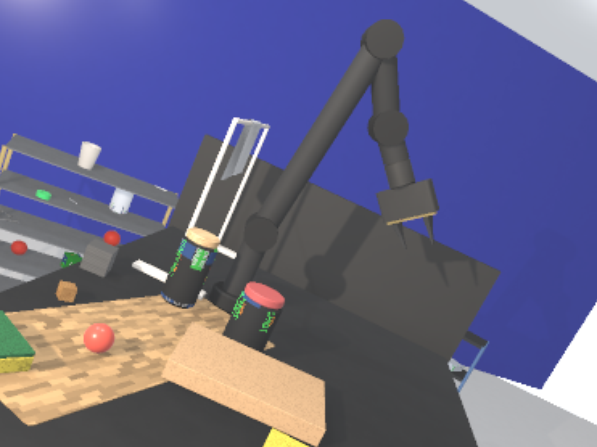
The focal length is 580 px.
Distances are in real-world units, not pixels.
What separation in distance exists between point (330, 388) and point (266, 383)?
0.211 meters

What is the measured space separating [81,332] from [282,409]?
318 mm

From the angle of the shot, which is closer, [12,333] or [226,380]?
[12,333]

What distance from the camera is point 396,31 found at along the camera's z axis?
3.568 feet

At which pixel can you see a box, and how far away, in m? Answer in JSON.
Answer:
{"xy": [250, 383], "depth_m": 0.852}

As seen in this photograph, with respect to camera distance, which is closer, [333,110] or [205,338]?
[205,338]

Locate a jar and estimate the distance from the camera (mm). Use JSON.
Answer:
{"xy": [255, 315], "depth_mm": 973}

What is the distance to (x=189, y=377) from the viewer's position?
2.670 feet

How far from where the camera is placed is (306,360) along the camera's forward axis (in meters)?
1.121

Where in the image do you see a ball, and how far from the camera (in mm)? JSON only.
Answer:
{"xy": [98, 338], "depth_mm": 778}

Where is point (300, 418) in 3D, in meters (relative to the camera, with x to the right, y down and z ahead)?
(0.002, 0.281, 0.819)

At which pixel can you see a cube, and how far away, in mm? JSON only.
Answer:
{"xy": [98, 258], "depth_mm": 1059}

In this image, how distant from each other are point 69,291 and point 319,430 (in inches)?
17.58

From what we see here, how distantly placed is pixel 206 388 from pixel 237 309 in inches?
7.80

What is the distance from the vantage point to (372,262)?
1567 mm

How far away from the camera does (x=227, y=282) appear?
3.893 feet

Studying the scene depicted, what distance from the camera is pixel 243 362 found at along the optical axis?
2.988 ft

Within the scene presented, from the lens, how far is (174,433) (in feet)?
2.312

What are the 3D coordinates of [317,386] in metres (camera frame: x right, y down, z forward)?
(0.032, 0.271, 0.950)

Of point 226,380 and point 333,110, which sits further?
point 333,110

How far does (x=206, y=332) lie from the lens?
37.75 inches
